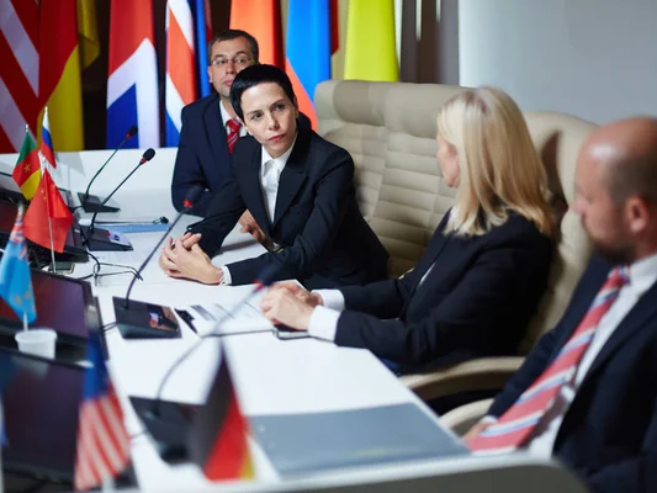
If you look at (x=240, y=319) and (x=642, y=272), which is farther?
(x=240, y=319)

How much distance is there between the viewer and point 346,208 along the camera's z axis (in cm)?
302

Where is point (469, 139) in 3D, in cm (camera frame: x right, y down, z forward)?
(32, -24, 209)

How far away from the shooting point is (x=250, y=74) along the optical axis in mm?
3014

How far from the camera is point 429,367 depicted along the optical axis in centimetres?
214

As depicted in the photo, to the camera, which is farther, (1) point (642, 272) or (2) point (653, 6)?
(2) point (653, 6)

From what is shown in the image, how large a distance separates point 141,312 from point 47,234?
1.90 ft

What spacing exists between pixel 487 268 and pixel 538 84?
1.46 metres

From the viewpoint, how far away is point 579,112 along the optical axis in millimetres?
3005

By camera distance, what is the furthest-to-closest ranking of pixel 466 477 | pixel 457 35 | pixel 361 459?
1. pixel 457 35
2. pixel 361 459
3. pixel 466 477

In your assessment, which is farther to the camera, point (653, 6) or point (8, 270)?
point (653, 6)

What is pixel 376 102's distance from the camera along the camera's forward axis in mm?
3738

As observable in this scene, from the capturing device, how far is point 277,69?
3037mm

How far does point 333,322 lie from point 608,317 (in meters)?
0.66

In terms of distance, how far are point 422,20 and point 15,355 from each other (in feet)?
11.3

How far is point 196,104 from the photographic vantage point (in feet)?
13.4

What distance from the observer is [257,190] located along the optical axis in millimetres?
3145

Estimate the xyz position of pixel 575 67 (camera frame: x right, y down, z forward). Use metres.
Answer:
(0.81, -0.59, 3.04)

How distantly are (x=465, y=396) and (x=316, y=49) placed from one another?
9.67 ft

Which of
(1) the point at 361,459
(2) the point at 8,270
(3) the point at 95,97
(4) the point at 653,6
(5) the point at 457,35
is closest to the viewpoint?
(1) the point at 361,459

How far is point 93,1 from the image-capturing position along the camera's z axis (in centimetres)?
485

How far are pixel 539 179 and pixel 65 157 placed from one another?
2.58m

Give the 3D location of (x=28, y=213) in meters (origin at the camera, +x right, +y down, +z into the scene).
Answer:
(-0.85, -0.09, 2.64)
